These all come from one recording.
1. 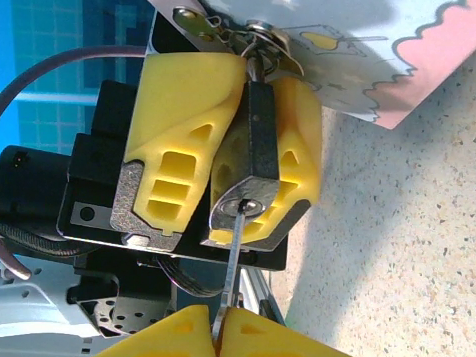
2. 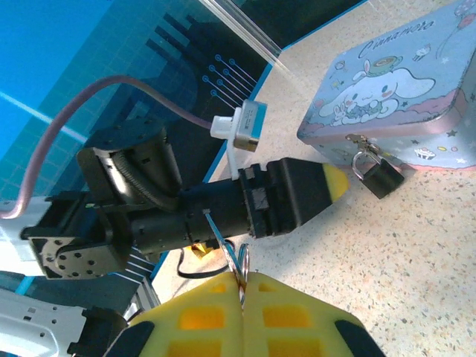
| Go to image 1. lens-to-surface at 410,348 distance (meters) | 0.212 |
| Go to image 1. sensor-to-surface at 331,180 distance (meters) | 0.334 |
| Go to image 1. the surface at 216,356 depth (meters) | 0.068 |
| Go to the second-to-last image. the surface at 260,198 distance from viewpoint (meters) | 0.098 |
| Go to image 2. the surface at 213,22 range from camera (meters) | 0.800 |
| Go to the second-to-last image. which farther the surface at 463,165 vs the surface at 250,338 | surface at 463,165 |
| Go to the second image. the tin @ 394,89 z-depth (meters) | 0.254 |
